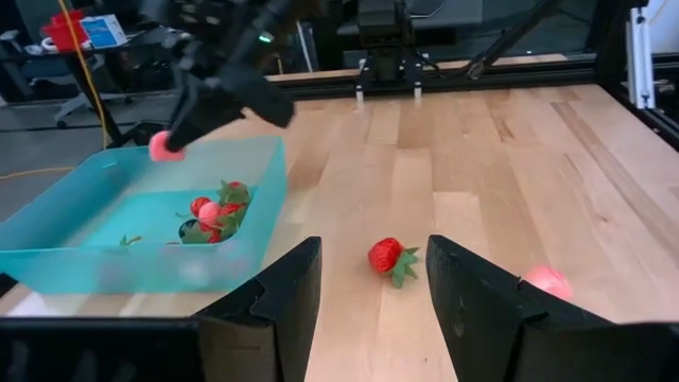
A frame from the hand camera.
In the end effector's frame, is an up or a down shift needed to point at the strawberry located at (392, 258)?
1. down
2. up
1. down
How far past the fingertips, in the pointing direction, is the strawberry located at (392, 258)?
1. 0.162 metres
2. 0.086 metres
1. 0.162 metres
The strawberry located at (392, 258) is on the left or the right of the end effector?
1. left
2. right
2. right
